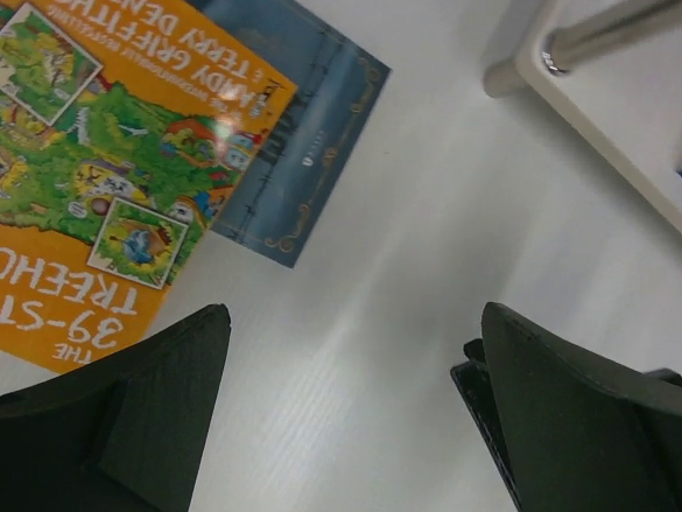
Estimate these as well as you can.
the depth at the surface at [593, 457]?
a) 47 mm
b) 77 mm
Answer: b) 77 mm
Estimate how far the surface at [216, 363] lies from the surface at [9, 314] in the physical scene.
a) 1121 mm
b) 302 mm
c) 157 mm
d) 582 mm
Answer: c) 157 mm
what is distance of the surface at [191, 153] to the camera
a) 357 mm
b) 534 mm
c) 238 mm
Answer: c) 238 mm
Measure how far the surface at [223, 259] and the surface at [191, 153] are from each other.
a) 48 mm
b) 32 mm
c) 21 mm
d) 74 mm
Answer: d) 74 mm
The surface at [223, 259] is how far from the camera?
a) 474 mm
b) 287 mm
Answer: b) 287 mm
